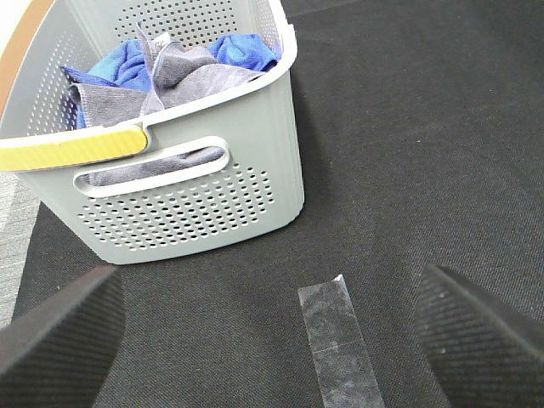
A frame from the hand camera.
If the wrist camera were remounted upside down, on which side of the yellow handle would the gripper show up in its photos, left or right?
Left
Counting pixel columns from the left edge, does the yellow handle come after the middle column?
No
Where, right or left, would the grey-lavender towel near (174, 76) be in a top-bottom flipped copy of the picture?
Left
